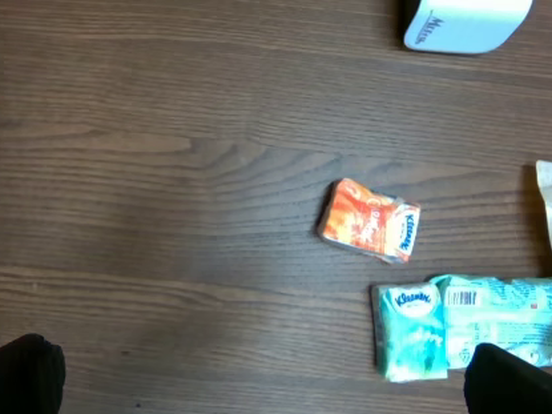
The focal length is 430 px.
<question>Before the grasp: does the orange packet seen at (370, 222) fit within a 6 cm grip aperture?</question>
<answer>yes</answer>
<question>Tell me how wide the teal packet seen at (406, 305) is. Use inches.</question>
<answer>about 2.1 in</answer>
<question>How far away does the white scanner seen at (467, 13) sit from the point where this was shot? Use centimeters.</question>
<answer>about 34.1 cm</answer>
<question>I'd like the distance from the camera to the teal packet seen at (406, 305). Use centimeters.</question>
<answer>about 34.5 cm</answer>
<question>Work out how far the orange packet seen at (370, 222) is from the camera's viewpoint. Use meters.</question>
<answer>about 0.347 m</answer>
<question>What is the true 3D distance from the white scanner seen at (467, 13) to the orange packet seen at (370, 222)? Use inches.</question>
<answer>about 7.2 in</answer>
